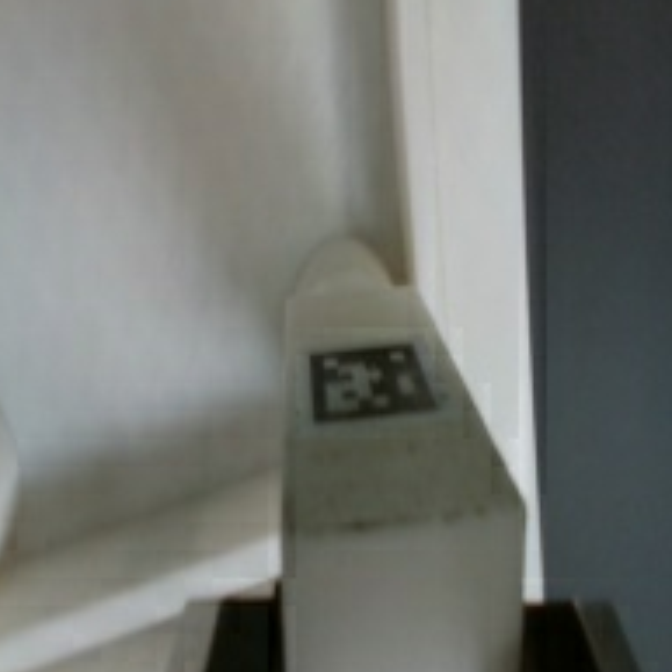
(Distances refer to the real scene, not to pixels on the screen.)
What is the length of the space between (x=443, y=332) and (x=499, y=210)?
21mm

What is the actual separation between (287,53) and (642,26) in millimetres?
100

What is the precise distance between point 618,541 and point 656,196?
0.211 ft

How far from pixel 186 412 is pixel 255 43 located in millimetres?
62

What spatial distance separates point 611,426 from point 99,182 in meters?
0.158

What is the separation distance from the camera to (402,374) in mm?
90

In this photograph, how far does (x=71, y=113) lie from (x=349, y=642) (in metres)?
0.121

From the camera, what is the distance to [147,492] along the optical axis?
0.165 m

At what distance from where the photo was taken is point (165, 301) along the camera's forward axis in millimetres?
158

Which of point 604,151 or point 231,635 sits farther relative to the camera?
point 604,151

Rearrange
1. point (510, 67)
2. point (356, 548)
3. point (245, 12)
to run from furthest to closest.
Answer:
point (245, 12)
point (510, 67)
point (356, 548)

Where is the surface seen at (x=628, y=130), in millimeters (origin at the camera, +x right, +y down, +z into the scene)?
(85, -34, 157)

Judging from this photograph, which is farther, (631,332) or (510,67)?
(631,332)

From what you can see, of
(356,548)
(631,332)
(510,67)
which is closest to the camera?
(356,548)

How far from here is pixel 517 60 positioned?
12.5 centimetres

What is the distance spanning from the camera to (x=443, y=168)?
129 millimetres

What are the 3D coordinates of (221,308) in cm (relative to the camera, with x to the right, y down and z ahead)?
(-3.3, -0.4, 15.9)

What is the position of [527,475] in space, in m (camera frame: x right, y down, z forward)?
(0.050, 0.021, 0.142)

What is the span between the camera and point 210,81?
0.491ft

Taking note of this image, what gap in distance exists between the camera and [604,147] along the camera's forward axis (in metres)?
0.158

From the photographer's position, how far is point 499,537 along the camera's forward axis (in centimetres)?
6.9

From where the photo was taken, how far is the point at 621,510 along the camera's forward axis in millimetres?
177

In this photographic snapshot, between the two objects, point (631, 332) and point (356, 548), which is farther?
point (631, 332)
